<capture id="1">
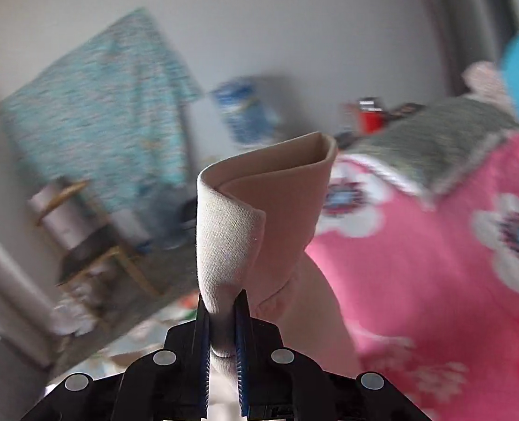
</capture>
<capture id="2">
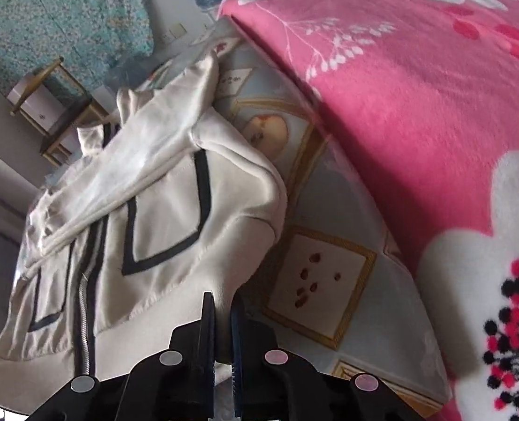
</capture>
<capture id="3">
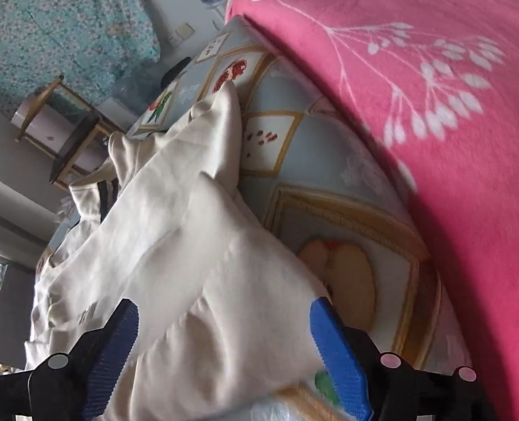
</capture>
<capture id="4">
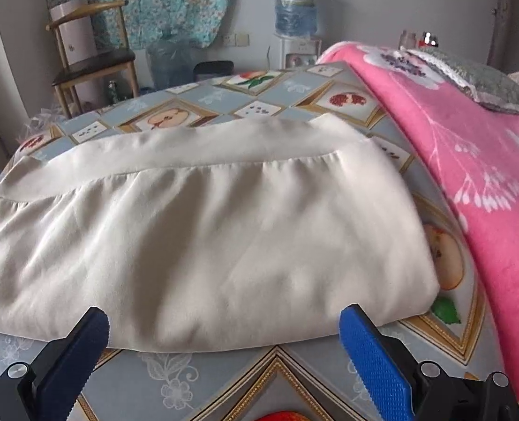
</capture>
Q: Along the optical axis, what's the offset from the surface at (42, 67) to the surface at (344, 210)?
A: -3.0 ft.
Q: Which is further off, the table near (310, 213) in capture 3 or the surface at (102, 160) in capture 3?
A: The surface at (102, 160) in capture 3.
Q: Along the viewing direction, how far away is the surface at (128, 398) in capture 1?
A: 0.2 ft.
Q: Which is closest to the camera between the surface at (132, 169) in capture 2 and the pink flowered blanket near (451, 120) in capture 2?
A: The pink flowered blanket near (451, 120) in capture 2.
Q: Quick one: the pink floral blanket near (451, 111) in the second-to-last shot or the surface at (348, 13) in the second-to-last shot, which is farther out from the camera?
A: The surface at (348, 13) in the second-to-last shot.
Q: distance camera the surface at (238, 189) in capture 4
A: 0.8 ft.
